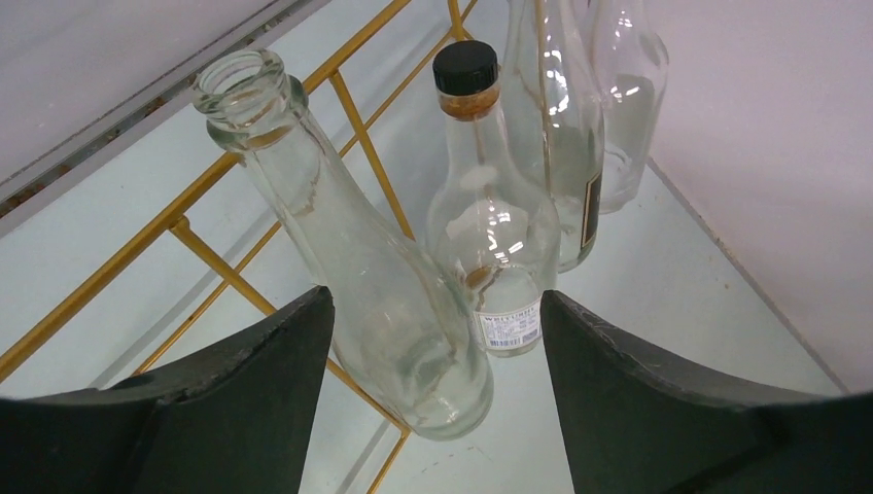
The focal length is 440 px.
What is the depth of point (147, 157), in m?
0.326
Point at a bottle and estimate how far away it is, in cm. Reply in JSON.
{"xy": [492, 239], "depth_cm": 27.3}
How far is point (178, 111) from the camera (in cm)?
34.0
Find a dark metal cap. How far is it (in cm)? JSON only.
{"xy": [464, 61], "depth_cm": 18.4}
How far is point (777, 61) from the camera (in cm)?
40.3
